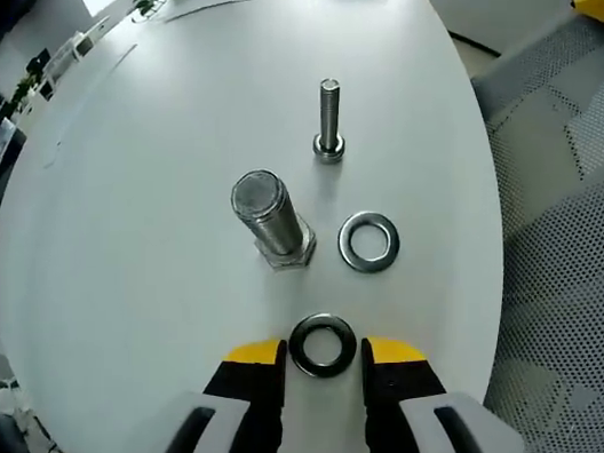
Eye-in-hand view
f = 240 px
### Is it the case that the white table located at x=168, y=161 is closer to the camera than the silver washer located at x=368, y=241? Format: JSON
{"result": false}

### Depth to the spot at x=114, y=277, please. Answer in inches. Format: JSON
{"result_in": 6}

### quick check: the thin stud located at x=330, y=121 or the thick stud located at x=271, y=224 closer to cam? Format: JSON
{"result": "thick stud"}

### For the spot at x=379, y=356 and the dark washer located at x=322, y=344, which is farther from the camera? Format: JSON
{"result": "dark washer located at x=322, y=344"}

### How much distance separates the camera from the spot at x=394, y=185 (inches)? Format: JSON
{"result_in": 6}

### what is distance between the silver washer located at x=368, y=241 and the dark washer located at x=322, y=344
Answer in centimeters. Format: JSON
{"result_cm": 7}

